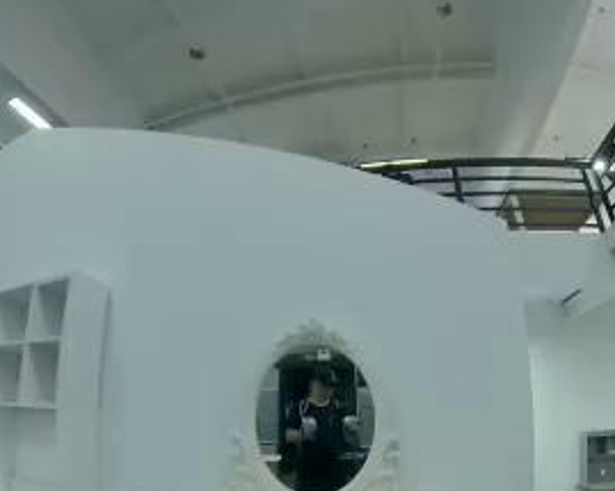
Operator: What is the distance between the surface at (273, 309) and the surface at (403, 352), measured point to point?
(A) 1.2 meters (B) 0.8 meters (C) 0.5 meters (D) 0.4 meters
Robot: C
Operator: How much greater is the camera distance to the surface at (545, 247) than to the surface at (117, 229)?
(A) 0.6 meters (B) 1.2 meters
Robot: B
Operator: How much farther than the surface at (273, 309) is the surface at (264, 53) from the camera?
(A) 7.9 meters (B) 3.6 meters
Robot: B
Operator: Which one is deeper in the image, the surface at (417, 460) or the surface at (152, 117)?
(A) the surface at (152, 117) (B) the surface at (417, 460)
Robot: A
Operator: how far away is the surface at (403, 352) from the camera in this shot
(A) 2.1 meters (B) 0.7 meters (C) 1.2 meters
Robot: C
